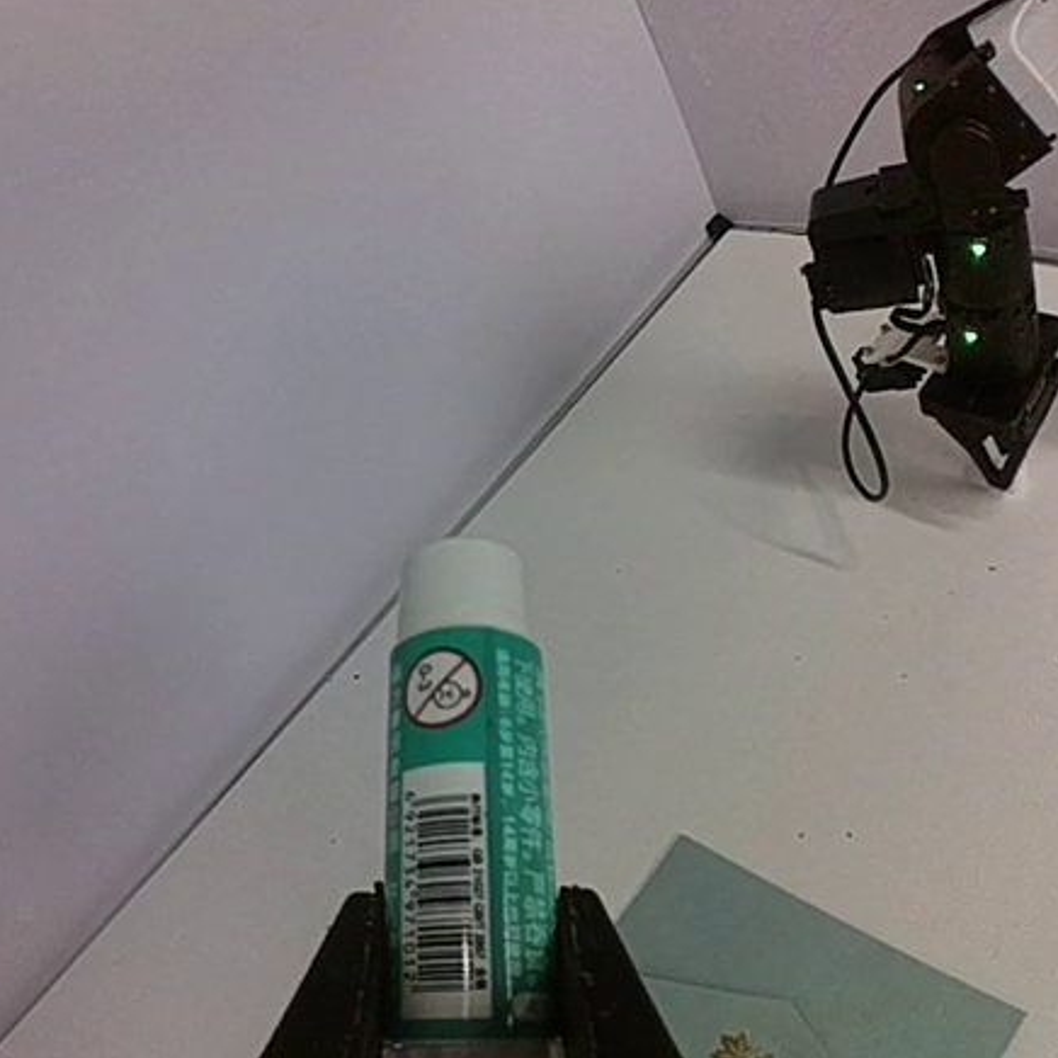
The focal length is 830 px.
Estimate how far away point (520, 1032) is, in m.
0.071
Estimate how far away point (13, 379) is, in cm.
46.7
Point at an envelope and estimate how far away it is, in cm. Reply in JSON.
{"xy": [755, 976], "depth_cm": 36.2}
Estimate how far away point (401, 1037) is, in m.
0.072
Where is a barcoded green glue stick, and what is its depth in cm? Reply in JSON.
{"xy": [469, 821], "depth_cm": 8.3}
